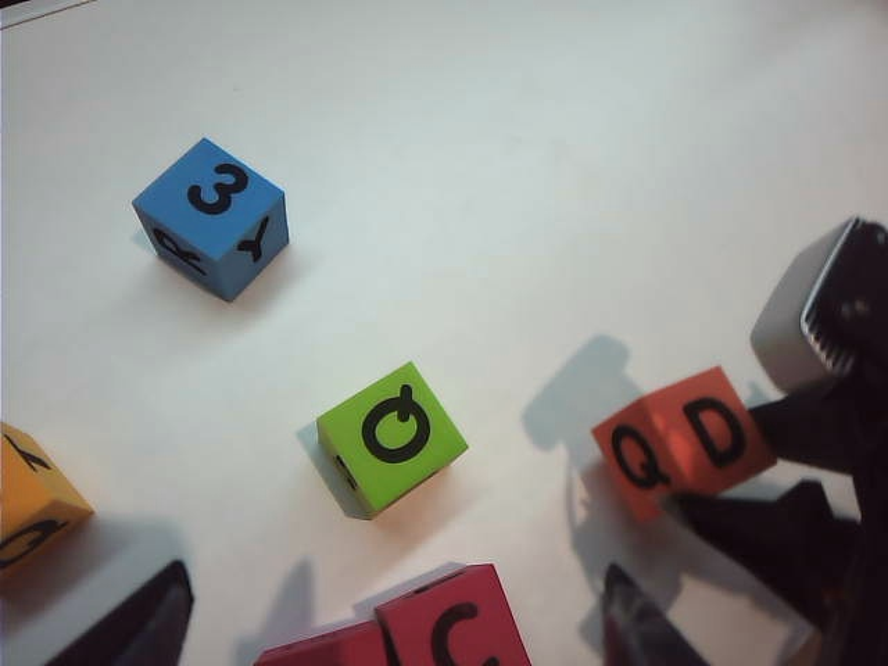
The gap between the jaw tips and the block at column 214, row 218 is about 25.5cm.
